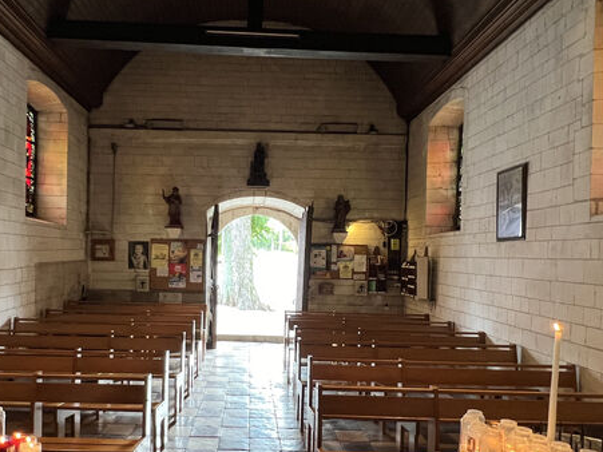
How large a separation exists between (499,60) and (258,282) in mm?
11843

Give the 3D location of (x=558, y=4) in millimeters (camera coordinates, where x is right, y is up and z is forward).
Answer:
(2157, 1863, 5199)

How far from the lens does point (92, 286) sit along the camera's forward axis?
9.50 metres

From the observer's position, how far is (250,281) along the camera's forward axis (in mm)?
16962

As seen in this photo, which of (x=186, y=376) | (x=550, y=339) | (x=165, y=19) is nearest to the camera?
(x=550, y=339)

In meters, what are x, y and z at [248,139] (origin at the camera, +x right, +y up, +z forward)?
(-0.94, 1.47, 9.86)

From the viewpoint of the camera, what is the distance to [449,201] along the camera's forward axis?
8817 mm

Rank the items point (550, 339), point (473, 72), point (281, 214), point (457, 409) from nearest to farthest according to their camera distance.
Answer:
point (457, 409) < point (550, 339) < point (473, 72) < point (281, 214)

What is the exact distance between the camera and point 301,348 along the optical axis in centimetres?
544

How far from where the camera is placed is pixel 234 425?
16.3ft

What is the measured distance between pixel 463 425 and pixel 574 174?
3001 mm

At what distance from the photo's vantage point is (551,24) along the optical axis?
17.4ft

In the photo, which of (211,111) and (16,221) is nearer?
(16,221)

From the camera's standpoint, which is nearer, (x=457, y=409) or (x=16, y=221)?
(x=457, y=409)

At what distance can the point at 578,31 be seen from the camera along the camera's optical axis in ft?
15.9

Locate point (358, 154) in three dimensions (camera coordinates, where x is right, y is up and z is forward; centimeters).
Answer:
(98, 123, 1016)

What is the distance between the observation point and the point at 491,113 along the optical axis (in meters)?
6.56

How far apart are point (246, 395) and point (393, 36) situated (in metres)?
4.78

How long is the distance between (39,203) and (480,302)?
6318 millimetres

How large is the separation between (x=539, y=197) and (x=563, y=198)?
15.9 inches

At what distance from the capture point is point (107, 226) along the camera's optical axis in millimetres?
9542

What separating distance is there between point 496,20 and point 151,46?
157 inches

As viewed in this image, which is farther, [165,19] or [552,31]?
[165,19]
